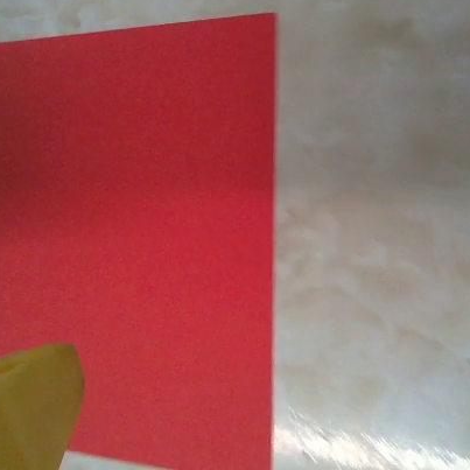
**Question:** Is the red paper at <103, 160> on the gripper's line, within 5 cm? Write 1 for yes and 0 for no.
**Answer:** 0

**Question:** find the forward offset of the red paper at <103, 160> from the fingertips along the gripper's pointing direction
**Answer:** About 12.9 cm.

